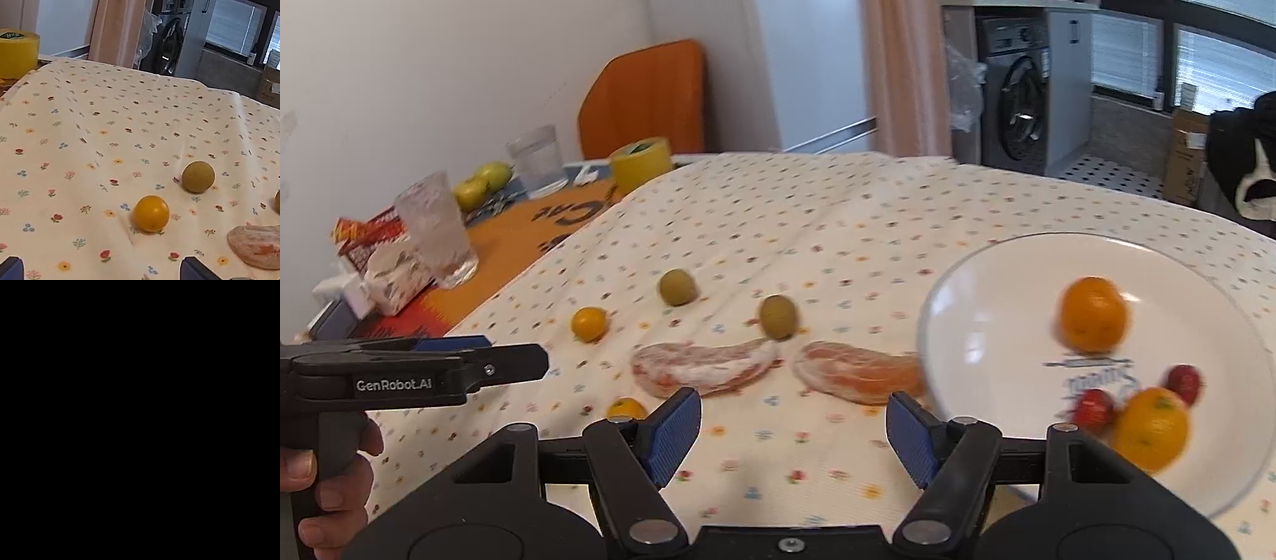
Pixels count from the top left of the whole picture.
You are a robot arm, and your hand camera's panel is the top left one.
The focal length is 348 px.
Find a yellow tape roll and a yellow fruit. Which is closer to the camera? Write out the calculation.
Yellow tape roll: pixel (10, 52), depth: about 40.0 cm
Yellow fruit: pixel (150, 213), depth: about 22.6 cm
Comparison: 22.6 < 40.0
Closer to the camera: yellow fruit
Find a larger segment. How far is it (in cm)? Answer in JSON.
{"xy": [273, 243], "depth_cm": 21.5}
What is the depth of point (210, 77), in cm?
271.1
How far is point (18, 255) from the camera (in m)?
0.20
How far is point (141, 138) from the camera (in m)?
0.34
